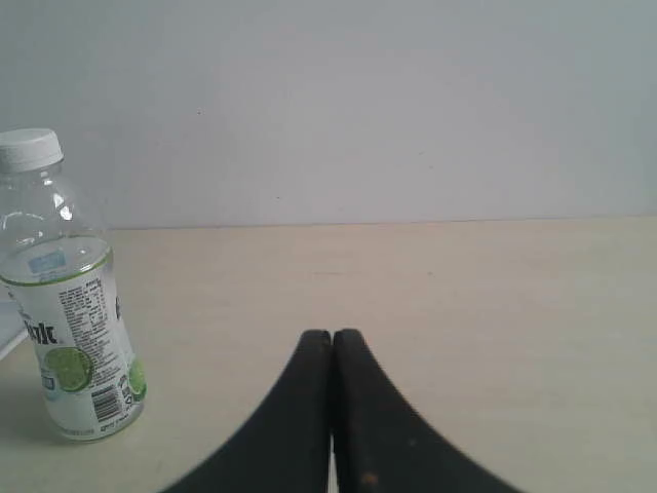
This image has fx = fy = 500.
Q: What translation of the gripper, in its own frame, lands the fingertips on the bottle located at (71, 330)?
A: left: 16.2 centimeters, then down: 10.1 centimeters, then forward: 18.2 centimeters
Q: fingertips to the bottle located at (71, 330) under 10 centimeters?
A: nope
